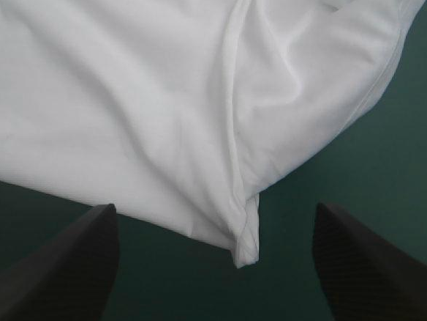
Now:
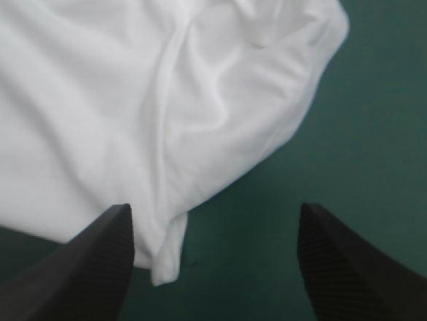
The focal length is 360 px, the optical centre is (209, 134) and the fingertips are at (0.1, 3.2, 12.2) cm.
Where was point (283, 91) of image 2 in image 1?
[370, 54]
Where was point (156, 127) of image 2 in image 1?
[225, 102]
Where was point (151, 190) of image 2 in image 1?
[225, 168]
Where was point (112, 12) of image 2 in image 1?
out of view
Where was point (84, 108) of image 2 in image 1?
[148, 83]
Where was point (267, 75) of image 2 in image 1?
[349, 38]
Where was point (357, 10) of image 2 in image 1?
out of view
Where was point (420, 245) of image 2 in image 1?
out of view
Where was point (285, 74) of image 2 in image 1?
[370, 34]
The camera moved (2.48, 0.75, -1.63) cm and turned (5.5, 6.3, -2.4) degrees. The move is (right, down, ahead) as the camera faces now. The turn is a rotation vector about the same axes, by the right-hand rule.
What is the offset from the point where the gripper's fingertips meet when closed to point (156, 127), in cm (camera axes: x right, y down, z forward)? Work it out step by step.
Match in image 1: (225, 102)
Lens distortion: small
With the camera's turn undone = (225, 102) rotated by (-5.5, -6.3, 2.4) degrees = (186, 137)
Disparity in x = 186 − 156 = 30 px
Pixels from centre = 186 − 209 = -23 px
Depth = (focal length × move right − pixels from centre × move ahead) ÷ disparity = (360 × 2.48 − (-23) × (-1.63)) ÷ 30 = (892.8 − 37.49) ÷ 30 = 855.31 ÷ 30 = 28.5 cm
Right of the camera = (x − centre x) × depth ÷ focal length = (156 − 209) × 28.5 ÷ 360 = -4.2 cm
Down from the camera = (y − centre y) × depth ÷ focal length = (127 − 134) × 28.5 ÷ 360 = -0.6 cm
Offset = (right, down, depth) − fingertips = (-4.2, -0.6, 28.5) − (0.1, 3.2, 12.2) = (-4.3, -3.8, 16.3) cm
Would the fingertips close on that exact spot? no
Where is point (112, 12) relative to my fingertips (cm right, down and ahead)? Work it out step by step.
Match in image 1: out of view, so can't triangulate
Estimated depth ≈ 29.2 cm
Right of the camera = (x − centre x) × depth ÷ focal length = (112 − 209) × 29.2 ÷ 360 = -7.9 cm
Down from the camera = (y − centre y) × depth ÷ focal length = (12 − 134) × 29.2 ÷ 360 = -9.9 cm
Offset = (right, down, depth) − fingertips = (-7.9, -9.9, 29.2) − (0.1, 3.2, 12.2) = (-8.0, -13.1, 17.0) cm
Would the fingertips close on that exact spot? no
